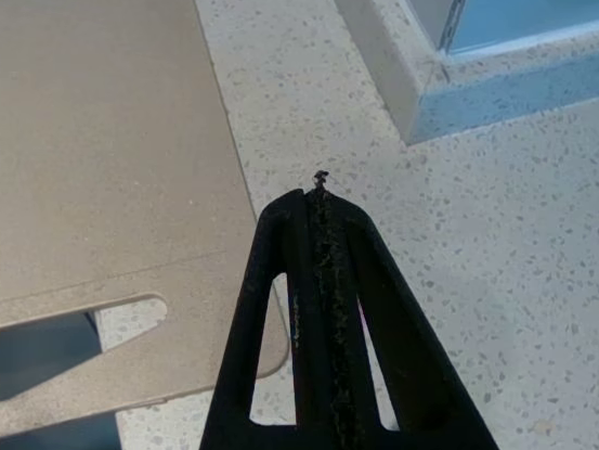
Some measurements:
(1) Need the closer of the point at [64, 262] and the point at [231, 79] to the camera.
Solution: the point at [64, 262]
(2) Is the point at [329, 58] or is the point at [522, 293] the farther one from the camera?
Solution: the point at [329, 58]
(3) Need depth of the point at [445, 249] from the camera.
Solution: 13.8 inches
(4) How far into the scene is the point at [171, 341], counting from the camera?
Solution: 12.1 inches
